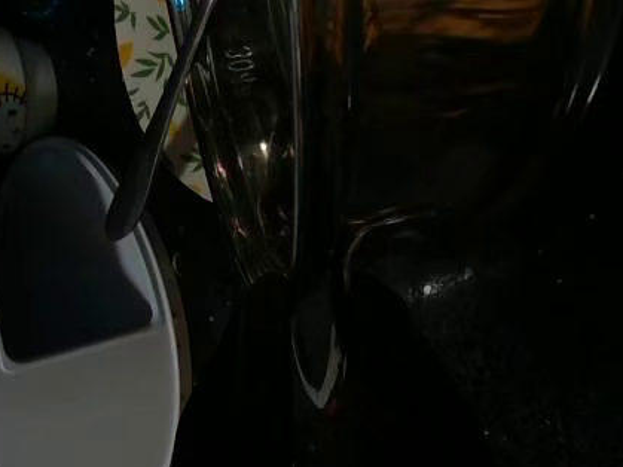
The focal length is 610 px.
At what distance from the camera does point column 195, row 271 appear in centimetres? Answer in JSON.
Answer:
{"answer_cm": 29.8}
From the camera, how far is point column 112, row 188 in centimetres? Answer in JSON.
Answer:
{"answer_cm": 30.7}
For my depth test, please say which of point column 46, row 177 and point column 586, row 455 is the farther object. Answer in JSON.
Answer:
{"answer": "point column 46, row 177"}
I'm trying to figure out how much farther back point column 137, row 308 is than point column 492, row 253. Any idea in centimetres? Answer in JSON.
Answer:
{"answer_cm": 10.5}
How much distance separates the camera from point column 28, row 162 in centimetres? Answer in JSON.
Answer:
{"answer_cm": 35.9}
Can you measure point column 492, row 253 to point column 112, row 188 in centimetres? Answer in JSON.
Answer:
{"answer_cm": 20.0}
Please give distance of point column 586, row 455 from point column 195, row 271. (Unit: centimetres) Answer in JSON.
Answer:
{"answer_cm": 18.7}
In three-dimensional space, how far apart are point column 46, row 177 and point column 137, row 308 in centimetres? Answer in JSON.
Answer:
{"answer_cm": 11.1}
